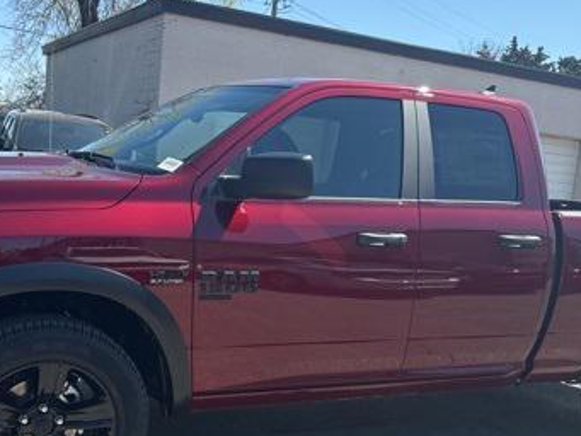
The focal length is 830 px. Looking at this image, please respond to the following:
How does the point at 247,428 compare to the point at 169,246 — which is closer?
the point at 169,246

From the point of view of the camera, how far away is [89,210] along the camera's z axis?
3.28 meters

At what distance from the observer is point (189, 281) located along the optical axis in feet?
11.2

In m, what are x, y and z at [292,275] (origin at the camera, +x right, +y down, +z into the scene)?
(0.01, 0.25, 3.63)

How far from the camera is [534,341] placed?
446 centimetres

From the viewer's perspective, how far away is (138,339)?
3.61 meters

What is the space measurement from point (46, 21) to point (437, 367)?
1047 inches

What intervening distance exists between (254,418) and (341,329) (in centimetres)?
139

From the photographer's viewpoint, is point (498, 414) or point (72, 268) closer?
point (72, 268)

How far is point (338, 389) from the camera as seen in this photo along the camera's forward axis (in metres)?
3.92

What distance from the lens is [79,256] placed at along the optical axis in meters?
3.21

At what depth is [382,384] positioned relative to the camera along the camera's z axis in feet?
13.3

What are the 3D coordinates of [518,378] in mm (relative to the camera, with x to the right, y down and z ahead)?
(1251, 883, 4519)

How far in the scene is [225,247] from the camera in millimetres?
3489

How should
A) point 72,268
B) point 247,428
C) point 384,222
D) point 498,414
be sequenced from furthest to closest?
1. point 498,414
2. point 247,428
3. point 384,222
4. point 72,268

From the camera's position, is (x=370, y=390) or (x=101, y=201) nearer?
(x=101, y=201)

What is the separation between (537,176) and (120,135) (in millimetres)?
2260

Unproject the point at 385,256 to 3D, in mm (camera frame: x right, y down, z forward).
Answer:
(444, 181, 3871)

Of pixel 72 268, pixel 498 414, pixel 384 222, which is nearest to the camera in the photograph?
pixel 72 268

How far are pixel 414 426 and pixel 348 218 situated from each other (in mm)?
1882

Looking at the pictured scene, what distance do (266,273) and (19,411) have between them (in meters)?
1.17

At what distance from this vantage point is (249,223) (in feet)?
11.7

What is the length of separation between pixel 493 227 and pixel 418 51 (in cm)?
1271
